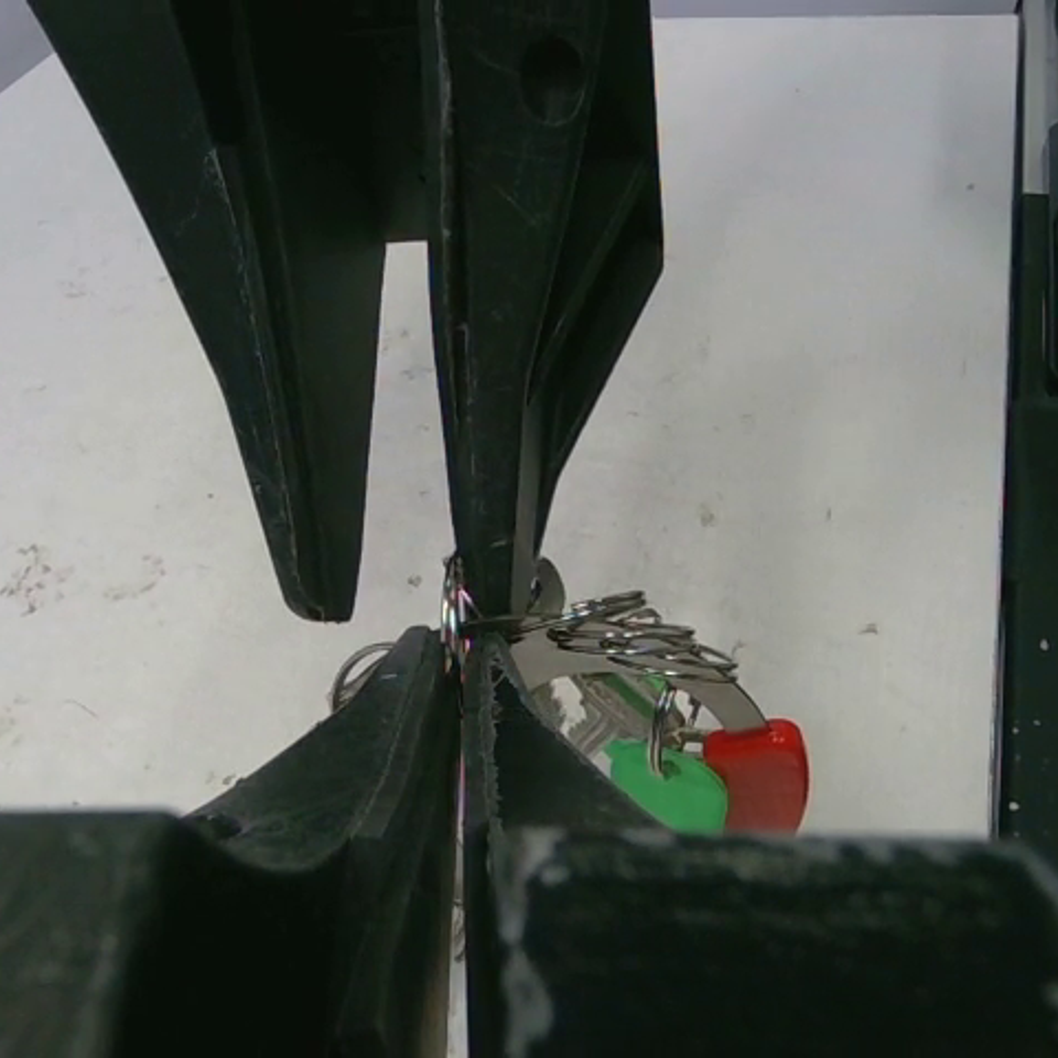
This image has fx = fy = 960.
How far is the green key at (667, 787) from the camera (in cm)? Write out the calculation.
Actual span ≈ 2.2 cm
Opposite edges: (612, 769), (725, 807)
Apparent span = √((725 − 612)² + (807 − 769)²) = 119 px
Distance from the camera = focal length × actual span / apparent span = 960 × 2.2 / 119 = 17.7 cm
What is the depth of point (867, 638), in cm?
30.6
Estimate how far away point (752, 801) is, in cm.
16.8
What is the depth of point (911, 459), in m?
0.352
